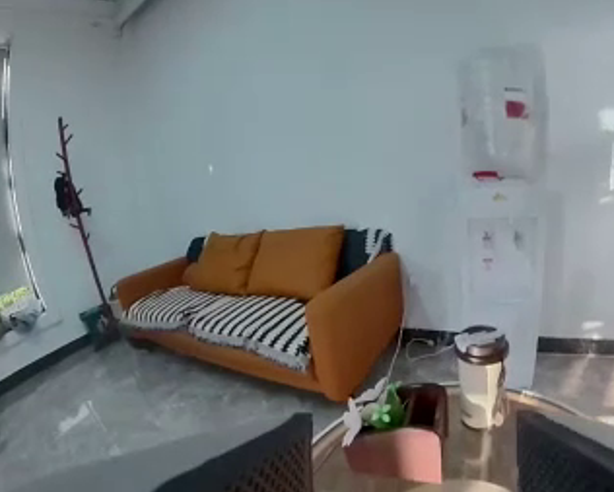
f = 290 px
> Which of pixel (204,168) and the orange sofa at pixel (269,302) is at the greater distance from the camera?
pixel (204,168)
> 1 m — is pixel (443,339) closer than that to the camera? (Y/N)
N
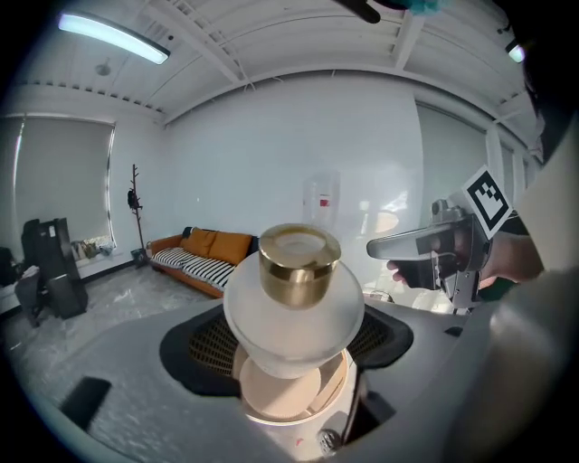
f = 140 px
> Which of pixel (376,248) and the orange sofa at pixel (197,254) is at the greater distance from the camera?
orange sofa at pixel (197,254)
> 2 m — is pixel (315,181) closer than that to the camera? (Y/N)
Y
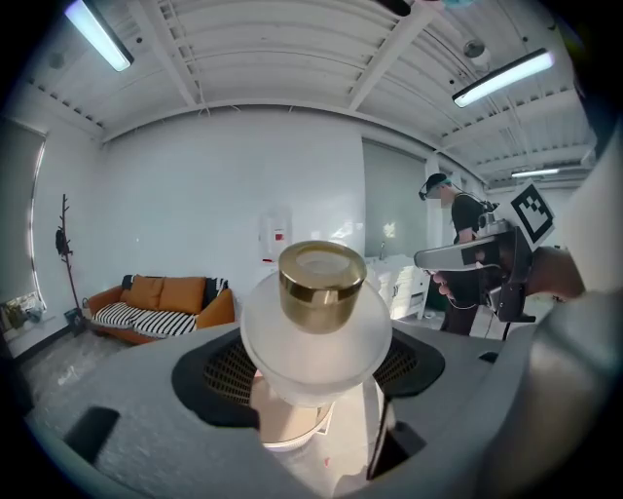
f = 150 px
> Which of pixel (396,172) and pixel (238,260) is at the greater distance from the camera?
pixel (396,172)
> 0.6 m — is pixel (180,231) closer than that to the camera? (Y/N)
N
